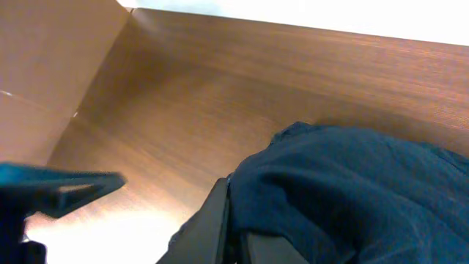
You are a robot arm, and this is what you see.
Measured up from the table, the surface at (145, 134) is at 0.0 cm.
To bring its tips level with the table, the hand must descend 36.5 cm.
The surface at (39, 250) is 33.0 cm above the table.
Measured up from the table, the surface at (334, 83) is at 0.0 cm.
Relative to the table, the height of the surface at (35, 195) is 35.2 cm.
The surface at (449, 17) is 6.0 cm above the table.
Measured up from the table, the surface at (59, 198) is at 33.1 cm.
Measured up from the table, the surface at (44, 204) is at 34.0 cm.
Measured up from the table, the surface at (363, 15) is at 5.0 cm.
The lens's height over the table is 45.8 cm.
